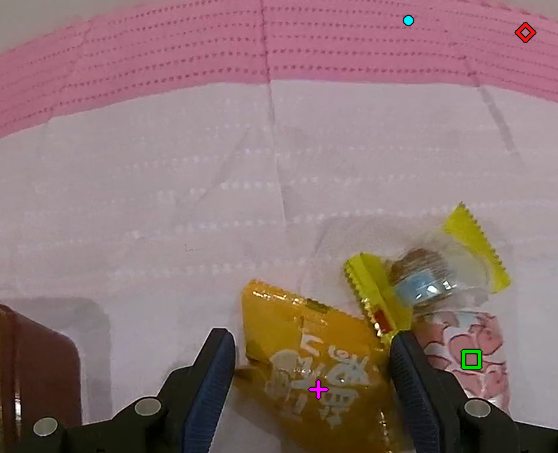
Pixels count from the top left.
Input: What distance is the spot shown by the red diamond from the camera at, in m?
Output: Around 0.253 m
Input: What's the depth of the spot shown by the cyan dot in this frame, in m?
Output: Around 0.249 m
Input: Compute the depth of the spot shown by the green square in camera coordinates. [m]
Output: Around 0.108 m
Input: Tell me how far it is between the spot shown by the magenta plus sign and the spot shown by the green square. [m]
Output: Around 0.056 m
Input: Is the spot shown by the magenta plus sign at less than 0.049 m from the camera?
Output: No
